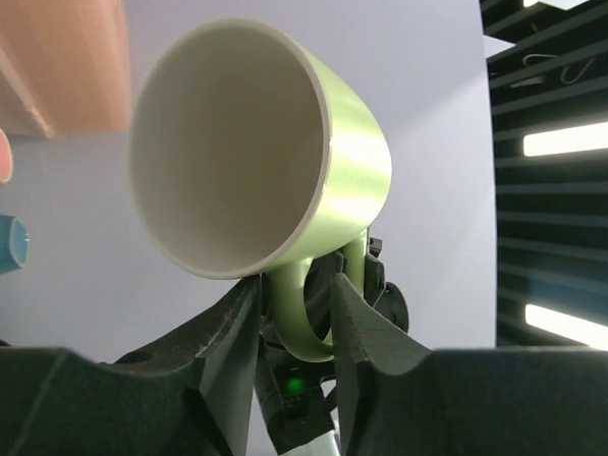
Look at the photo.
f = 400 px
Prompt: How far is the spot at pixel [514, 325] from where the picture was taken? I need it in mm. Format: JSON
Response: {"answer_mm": 2154}

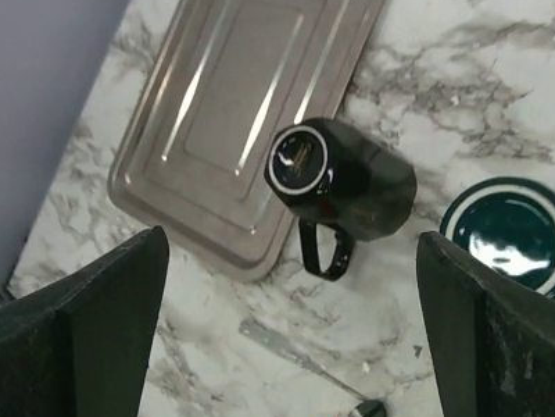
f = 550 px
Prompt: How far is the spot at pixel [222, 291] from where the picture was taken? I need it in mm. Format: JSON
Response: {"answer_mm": 527}

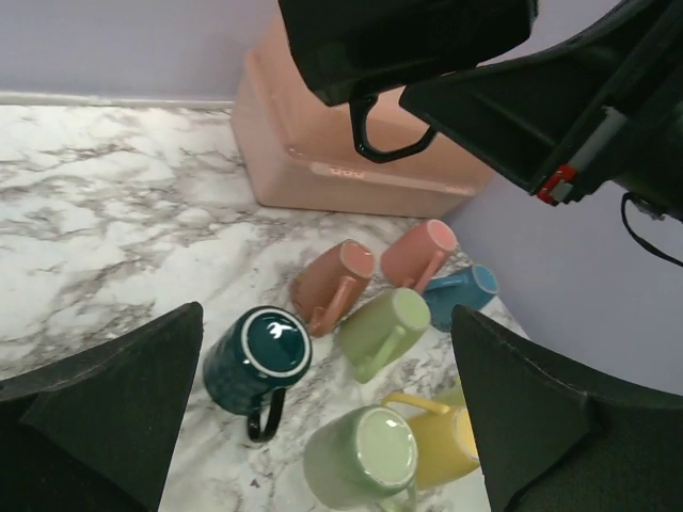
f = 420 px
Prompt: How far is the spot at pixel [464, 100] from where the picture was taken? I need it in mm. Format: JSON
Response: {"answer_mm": 210}

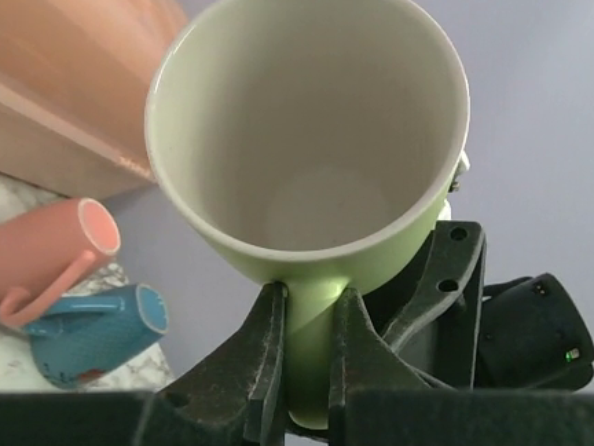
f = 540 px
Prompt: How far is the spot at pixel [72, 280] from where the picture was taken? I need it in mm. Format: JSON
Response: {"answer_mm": 472}

